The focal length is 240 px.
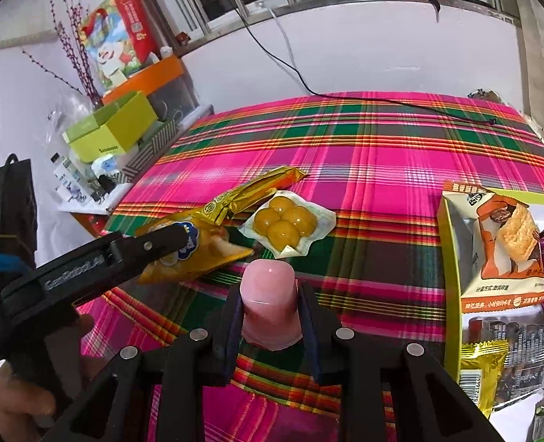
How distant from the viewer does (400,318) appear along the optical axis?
0.131 metres

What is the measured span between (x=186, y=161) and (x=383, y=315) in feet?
1.287

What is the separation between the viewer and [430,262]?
0.485ft

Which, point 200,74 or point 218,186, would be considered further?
point 200,74

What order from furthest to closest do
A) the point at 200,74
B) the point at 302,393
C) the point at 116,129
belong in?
the point at 200,74 > the point at 116,129 > the point at 302,393

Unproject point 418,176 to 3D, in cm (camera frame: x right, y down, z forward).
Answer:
(15.1, -4.8, 20.6)

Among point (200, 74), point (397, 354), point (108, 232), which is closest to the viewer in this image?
point (397, 354)

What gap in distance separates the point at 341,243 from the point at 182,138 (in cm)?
47.7

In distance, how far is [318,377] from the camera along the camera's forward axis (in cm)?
6.3

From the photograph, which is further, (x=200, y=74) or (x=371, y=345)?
(x=200, y=74)

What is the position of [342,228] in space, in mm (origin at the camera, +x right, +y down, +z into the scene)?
(61, 6, 197)

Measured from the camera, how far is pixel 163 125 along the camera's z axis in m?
0.548

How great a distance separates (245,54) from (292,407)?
29.29 inches

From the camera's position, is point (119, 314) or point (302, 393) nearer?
point (302, 393)

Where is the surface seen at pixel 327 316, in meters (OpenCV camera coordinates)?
(0.023, 0.039, 0.088)

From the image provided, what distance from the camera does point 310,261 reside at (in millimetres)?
186

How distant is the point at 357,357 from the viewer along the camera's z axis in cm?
6.2

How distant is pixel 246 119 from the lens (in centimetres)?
44.3

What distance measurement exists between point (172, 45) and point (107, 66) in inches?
8.86

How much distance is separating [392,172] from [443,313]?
154mm

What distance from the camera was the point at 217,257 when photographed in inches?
7.05

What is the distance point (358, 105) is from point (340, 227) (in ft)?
0.887

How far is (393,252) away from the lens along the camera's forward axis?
16.5 centimetres
